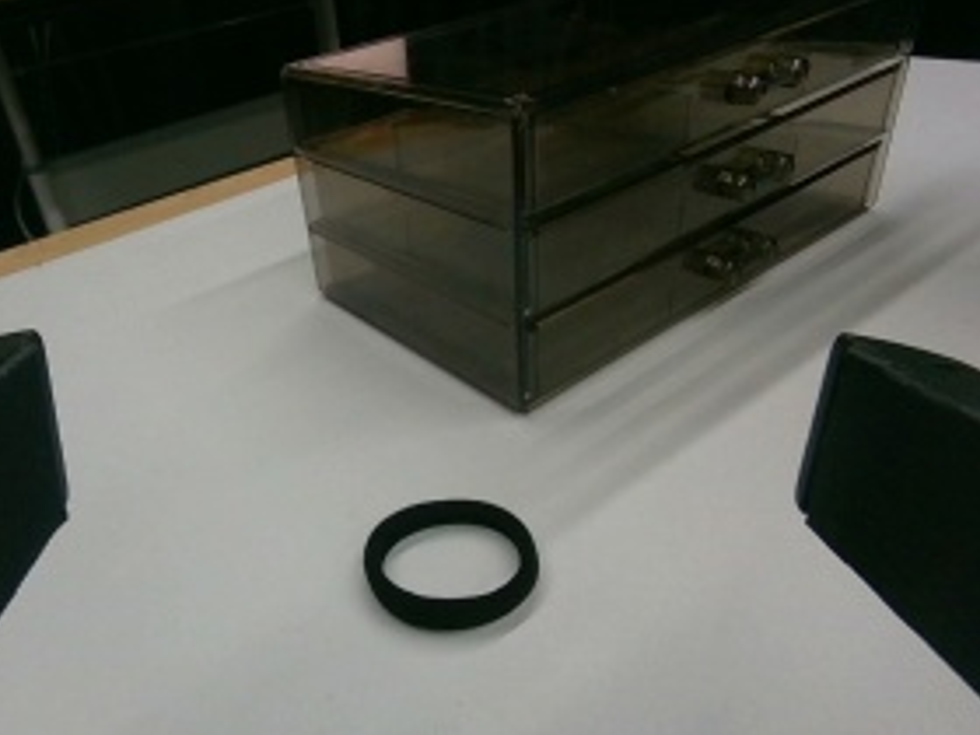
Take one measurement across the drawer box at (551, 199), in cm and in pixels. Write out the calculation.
Real size ≈ 26.0 cm
Edge pixels: (318, 259), (891, 113)
Size in pixels = √((891 − 318)² + (259 − 113)²) = 591 px
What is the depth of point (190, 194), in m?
0.52
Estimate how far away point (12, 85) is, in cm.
152.4
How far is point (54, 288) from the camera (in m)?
0.40
